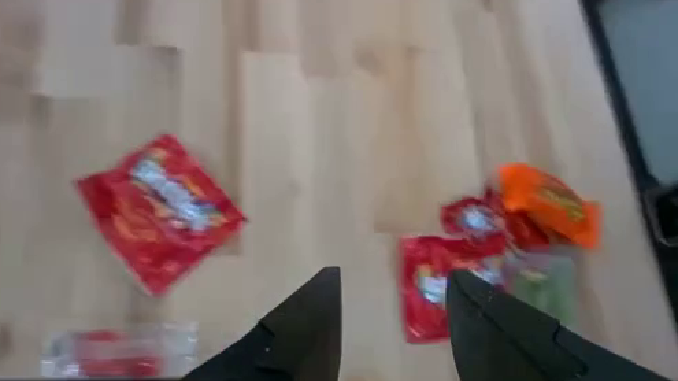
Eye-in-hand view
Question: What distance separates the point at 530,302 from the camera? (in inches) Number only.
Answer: 11.8

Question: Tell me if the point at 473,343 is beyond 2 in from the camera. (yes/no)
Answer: Yes.

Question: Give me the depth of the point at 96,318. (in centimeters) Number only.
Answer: 25.5

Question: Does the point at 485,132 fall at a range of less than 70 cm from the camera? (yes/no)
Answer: Yes.

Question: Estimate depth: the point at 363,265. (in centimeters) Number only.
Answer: 29.5

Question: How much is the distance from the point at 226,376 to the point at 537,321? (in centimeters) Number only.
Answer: 5.2

